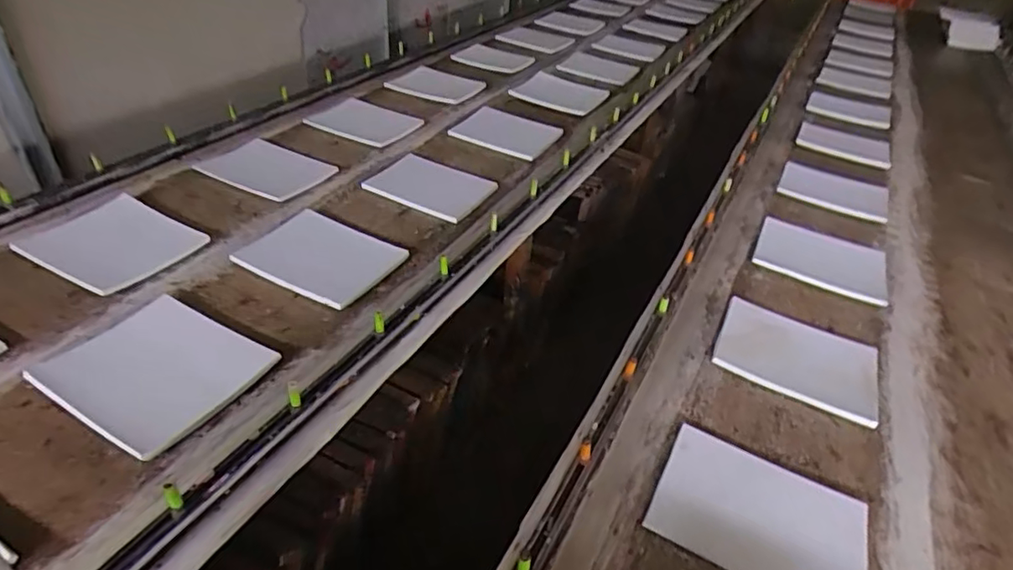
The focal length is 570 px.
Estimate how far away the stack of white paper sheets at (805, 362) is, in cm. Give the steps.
Opposite edges: (718, 331), (878, 390)
Physical size ≈ 31.6 cm
Size in pixels = √((878 − 718)² + (390 − 331)²) = 171 px
Distance = focal length × physical size / size in pixels = 570 × 31.6 / 171 = 105.3 cm
